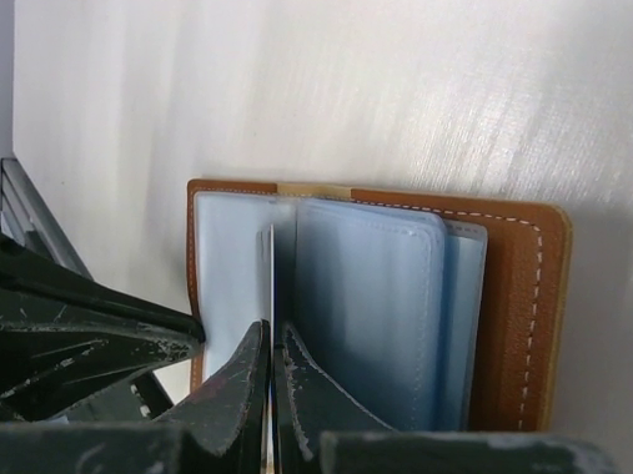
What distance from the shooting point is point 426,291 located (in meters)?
0.108

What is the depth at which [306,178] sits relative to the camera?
0.155m

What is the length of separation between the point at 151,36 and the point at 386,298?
19.8cm

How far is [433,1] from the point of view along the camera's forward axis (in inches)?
4.67

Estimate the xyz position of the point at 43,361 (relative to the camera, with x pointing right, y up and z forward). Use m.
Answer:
(-0.109, -0.050, 0.186)

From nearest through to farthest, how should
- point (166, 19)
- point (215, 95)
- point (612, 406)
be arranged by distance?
point (612, 406) → point (215, 95) → point (166, 19)

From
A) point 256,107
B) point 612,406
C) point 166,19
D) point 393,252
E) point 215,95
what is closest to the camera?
point 612,406

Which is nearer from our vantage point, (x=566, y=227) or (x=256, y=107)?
(x=566, y=227)

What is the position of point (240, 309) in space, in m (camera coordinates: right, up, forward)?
(-0.028, -0.027, 0.177)

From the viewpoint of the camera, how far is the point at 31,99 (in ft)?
1.562

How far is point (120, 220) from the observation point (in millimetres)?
287

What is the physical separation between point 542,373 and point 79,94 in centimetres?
35.6

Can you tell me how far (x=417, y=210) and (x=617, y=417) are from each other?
0.057 m

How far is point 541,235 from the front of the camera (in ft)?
0.316

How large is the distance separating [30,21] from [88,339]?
1.390 feet

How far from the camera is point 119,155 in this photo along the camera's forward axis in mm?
286

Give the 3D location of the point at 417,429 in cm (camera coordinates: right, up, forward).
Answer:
(2.3, -4.5, 11.2)

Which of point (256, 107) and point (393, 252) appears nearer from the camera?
point (393, 252)

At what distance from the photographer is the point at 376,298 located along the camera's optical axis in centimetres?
12.0

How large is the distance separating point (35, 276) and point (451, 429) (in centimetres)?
15.4

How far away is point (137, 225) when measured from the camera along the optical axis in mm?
266

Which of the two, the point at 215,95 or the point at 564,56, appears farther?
the point at 215,95

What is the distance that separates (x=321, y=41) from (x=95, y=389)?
16.1 centimetres
